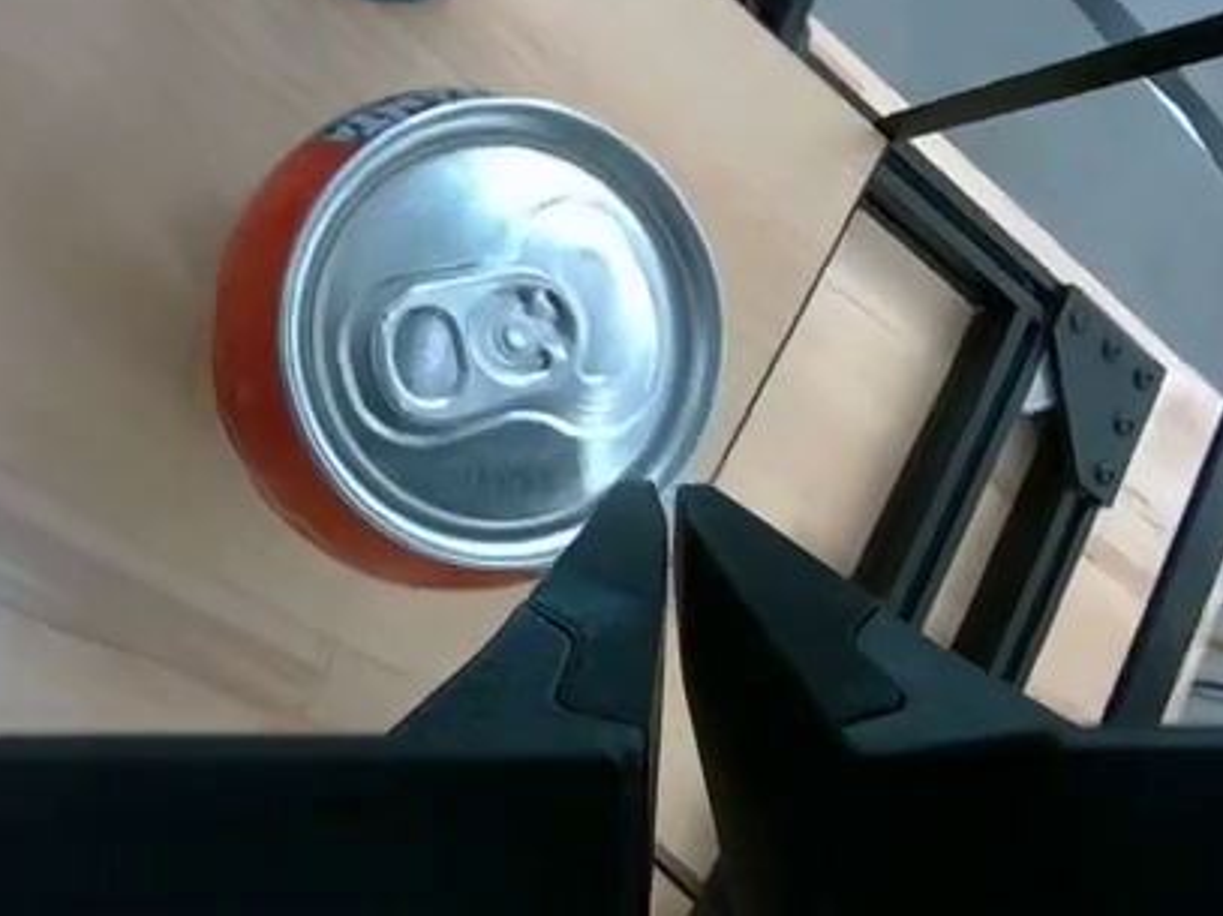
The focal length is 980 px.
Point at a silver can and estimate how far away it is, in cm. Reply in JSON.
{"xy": [497, 289], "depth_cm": 12.5}
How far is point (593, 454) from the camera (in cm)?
12.7
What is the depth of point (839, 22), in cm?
140.4
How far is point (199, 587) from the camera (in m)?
0.25
